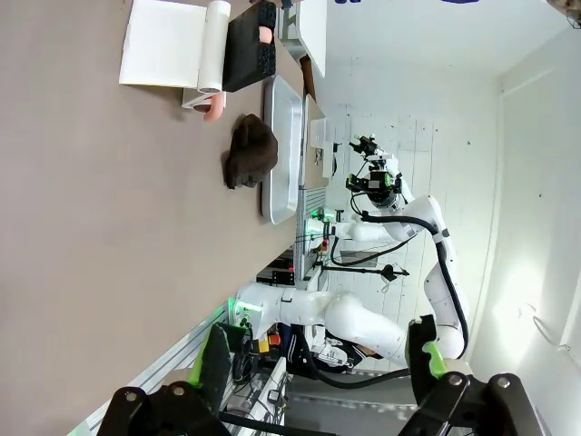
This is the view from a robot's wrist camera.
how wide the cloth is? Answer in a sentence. The span of the cloth from edge to edge is 9.5 centimetres.
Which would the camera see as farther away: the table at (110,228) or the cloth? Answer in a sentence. Comparing the cloth and the table, the more distant object is the cloth.
